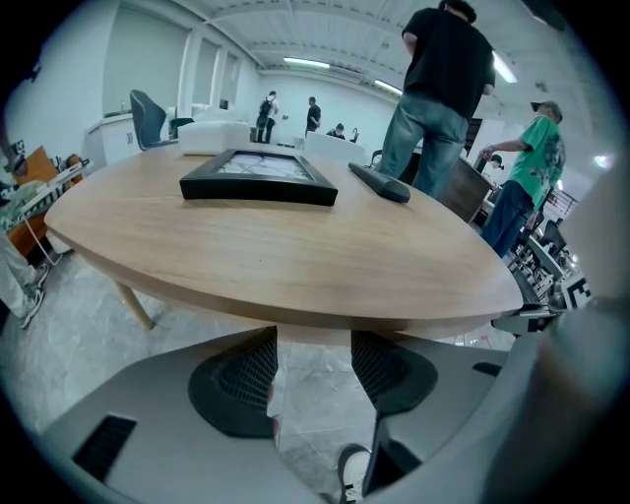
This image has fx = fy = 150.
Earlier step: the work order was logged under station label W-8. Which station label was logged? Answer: Station label W-8
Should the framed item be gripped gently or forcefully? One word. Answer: Gently
From the camera, how far is the remote near x=379, y=184 (cm)? Answer: 18.1 centimetres
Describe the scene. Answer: A light wooden table with a black picture frame and a dark, elongated object on it stands in a bright, white-walled room. Several people are standing around the room, including one in a black shirt and jeans and one in a green shirt and cap. The gripper's two dark, textured fingers are in the foreground.
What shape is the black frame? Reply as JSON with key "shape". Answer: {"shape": "rectangular"}
